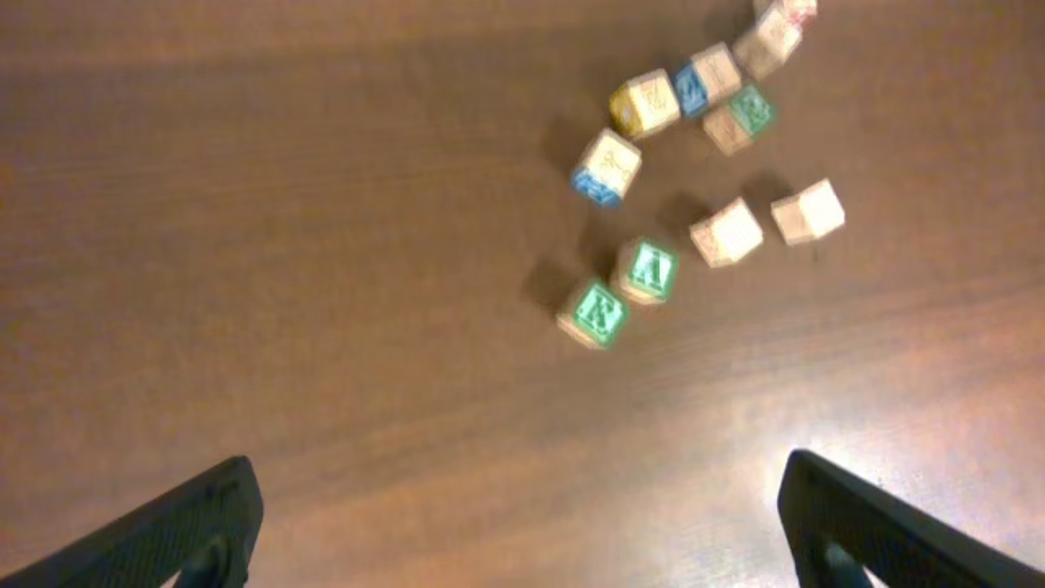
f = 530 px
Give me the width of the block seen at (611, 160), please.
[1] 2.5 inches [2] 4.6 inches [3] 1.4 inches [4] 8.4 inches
3

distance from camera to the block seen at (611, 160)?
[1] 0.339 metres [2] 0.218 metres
1

